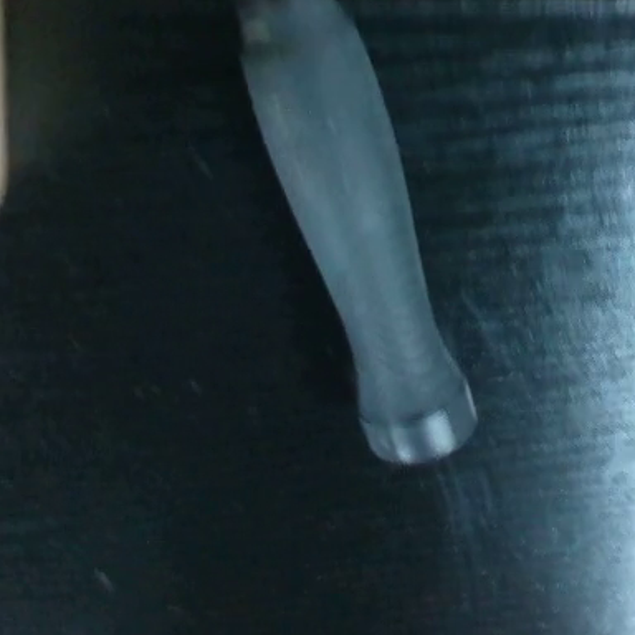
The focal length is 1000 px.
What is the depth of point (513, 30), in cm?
18.2
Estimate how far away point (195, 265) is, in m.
0.186
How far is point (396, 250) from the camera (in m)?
0.176
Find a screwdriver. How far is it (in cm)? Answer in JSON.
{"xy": [319, 108], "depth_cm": 16.5}
